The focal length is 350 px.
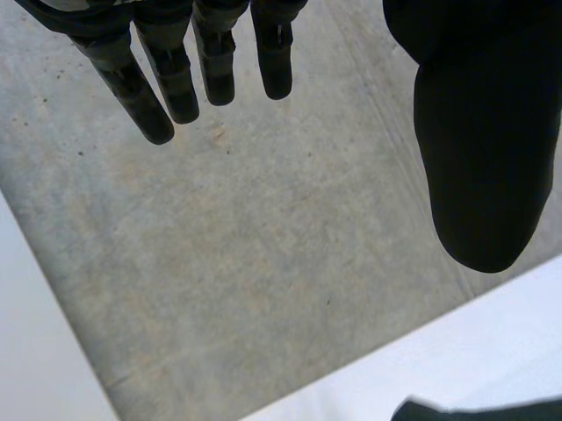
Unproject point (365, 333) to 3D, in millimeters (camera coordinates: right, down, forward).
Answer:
(131, 188, 535)

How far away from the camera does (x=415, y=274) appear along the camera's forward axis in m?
0.538

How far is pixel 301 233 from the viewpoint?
1.733 ft

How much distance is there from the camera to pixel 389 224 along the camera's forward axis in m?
0.535

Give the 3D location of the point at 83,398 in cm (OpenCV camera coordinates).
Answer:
(-29.3, 27.4, 50.5)

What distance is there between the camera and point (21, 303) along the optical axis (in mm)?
502

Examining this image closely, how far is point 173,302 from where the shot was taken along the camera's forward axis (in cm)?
52.0

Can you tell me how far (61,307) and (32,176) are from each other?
0.199 meters

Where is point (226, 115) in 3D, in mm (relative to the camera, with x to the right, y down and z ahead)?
(-84, -148, 520)

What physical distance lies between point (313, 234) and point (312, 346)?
17.4 cm

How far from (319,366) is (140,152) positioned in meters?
0.426

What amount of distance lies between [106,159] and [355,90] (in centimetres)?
39.0

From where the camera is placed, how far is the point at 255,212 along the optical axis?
524 mm

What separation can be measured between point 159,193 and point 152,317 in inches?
7.43

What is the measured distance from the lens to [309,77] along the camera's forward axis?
525 mm

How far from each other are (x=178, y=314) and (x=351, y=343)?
0.884 ft

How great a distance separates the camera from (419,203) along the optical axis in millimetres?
537

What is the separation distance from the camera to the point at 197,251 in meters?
0.521
